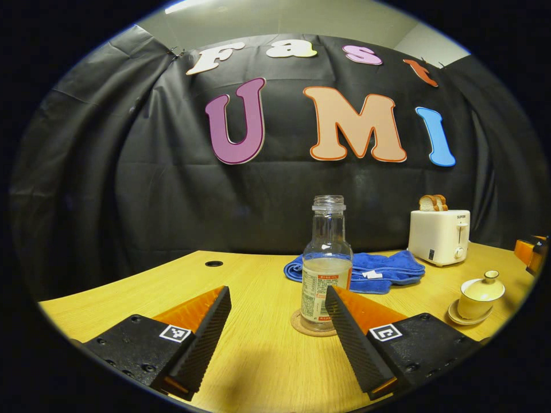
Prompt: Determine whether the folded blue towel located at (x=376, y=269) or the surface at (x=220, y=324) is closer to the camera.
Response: surface at (x=220, y=324)

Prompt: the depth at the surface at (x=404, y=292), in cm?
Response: 24.4

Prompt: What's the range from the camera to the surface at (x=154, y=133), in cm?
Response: 61.5

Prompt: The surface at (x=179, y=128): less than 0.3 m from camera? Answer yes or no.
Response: No

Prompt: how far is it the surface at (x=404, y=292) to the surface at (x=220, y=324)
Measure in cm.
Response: 32.8

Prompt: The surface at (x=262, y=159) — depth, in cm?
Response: 54.5

